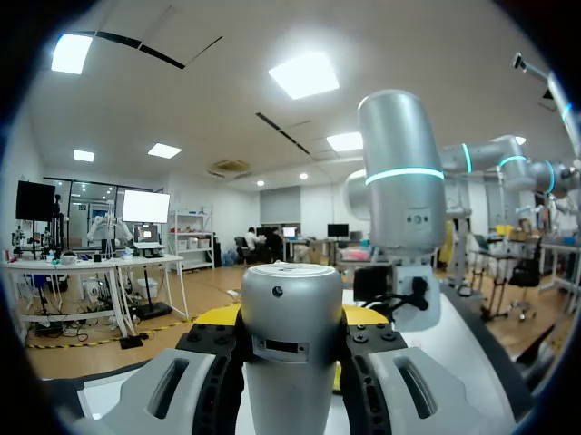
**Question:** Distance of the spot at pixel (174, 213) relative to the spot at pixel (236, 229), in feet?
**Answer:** around 7.3 ft

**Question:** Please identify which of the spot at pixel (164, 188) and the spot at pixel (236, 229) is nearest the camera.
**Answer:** the spot at pixel (164, 188)

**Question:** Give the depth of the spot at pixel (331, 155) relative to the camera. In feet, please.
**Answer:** around 12.9 ft

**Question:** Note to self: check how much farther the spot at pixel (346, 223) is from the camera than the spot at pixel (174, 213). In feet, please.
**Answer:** around 2.9 ft

